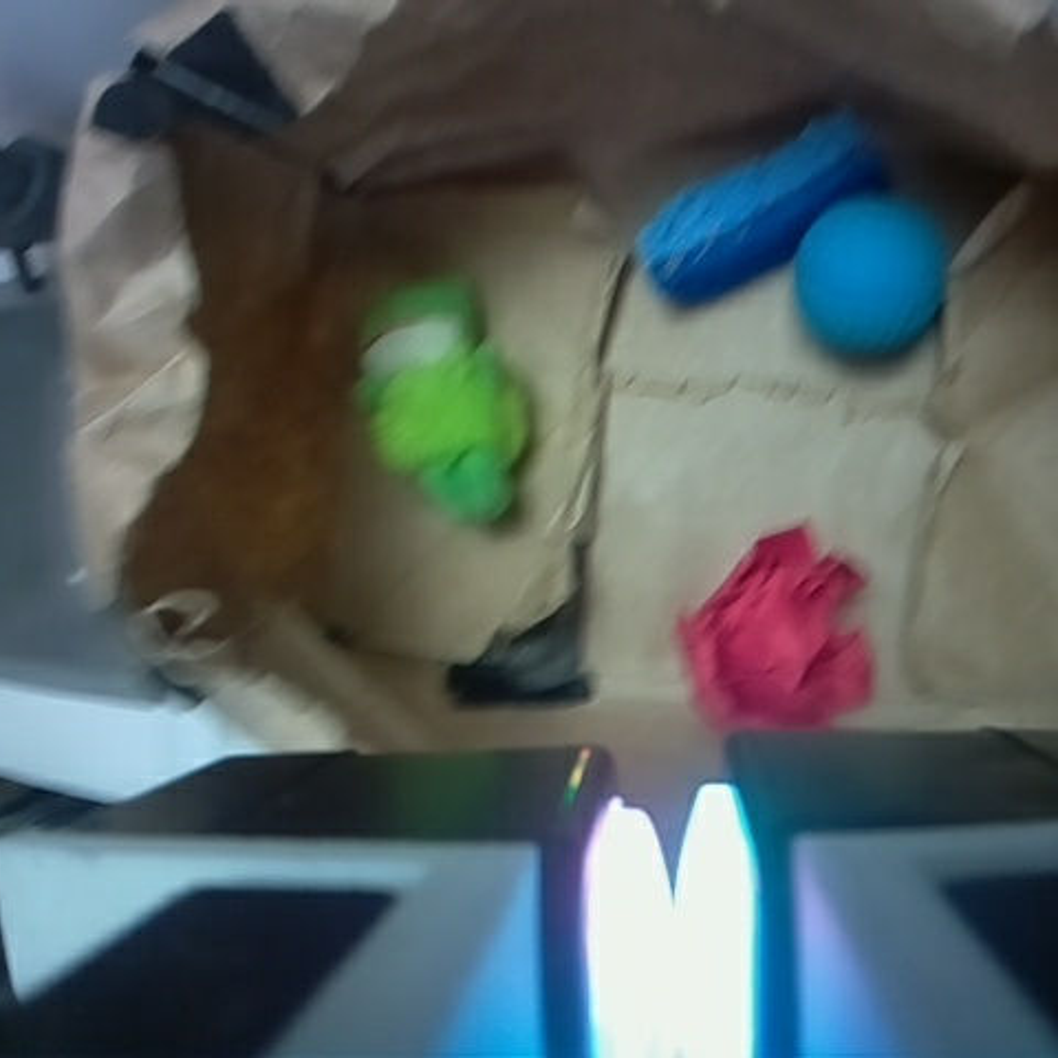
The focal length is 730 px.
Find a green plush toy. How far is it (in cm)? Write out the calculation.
Pixel: (446, 408)
Opposite edges: (405, 287), (483, 521)
Span in the image = sqrt((483 - 405)^2 + (521 - 287)^2) = 247 px
Actual span ≈ 7.5 cm
Depth = focal length * actual span / span in the image = 730 * 7.5 / 247 = 22.2 cm
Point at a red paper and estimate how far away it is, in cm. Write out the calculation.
Pixel: (770, 662)
Opposite edges: (679, 638), (831, 624)
Span in the image = sqrt((831 - 679)^2 + (638 - 624)^2) = 153 px
Actual span ≈ 4.2 cm
Depth = focal length * actual span / span in the image = 730 * 4.2 / 153 = 20.0 cm
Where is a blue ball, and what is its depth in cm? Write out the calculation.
Pixel: (873, 258)
Opposite edges: (871, 197), (871, 358)
Span in the image = 358 - 197 = 161 px
Actual span ≈ 4.1 cm
Depth = focal length * actual span / span in the image = 730 * 4.1 / 161 = 18.6 cm
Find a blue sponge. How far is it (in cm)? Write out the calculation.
Pixel: (741, 221)
Opposite edges: (650, 273), (874, 150)
Span in the image = sqrt((874 - 650)^2 + (273 - 150)^2) = 256 px
Actual span ≈ 6.8 cm
Depth = focal length * actual span / span in the image = 730 * 6.8 / 256 = 19.4 cm
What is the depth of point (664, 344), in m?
0.228
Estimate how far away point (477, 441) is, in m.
0.211
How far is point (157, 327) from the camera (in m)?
0.146
